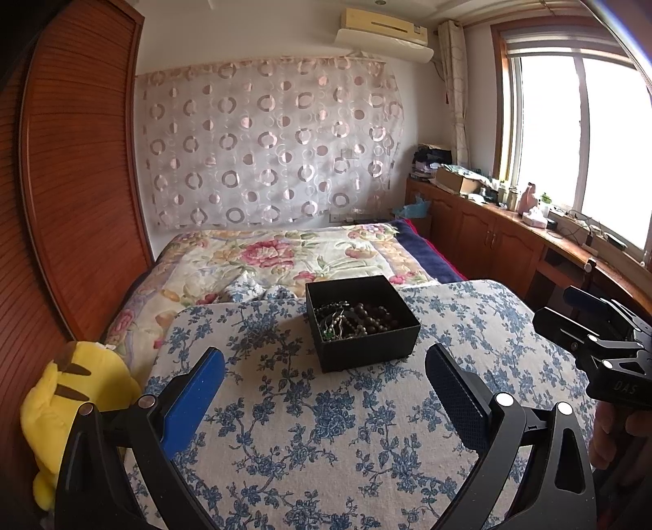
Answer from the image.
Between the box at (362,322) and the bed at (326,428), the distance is 0.5 ft.
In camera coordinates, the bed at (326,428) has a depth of 0.8 ft.
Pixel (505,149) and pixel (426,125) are 2.7 ft apart.
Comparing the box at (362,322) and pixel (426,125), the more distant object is pixel (426,125).
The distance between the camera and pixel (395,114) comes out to 6.1 ft.
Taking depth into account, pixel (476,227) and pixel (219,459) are 5.9 ft apart.
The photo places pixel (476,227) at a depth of 4.8 ft.
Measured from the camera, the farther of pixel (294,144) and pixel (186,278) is pixel (294,144).
